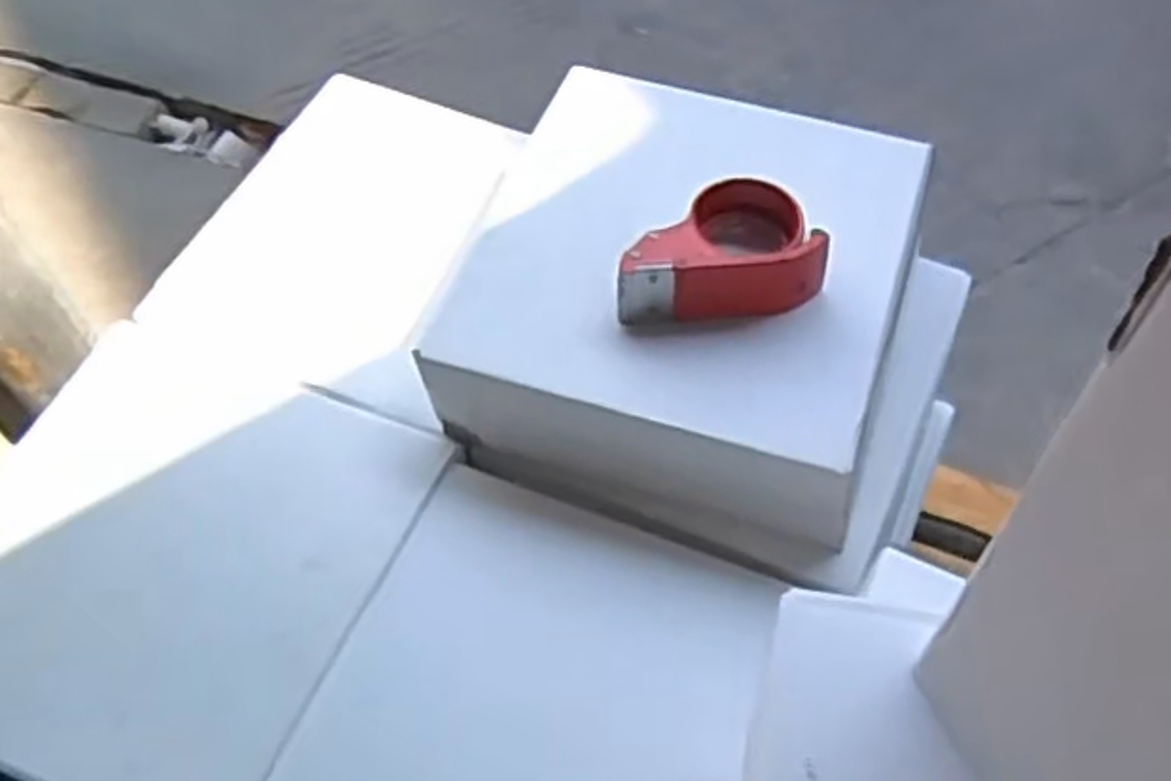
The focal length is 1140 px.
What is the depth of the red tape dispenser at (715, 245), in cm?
80.2
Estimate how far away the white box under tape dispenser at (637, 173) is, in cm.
87.2
